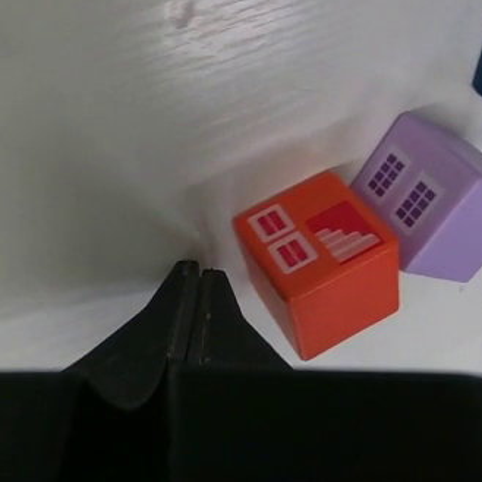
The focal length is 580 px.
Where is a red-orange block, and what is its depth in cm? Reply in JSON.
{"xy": [321, 255], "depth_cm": 13.1}
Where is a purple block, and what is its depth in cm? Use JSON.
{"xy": [451, 207], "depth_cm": 13.2}
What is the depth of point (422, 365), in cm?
25.0
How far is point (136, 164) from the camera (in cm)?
12.2
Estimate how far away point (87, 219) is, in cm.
12.5
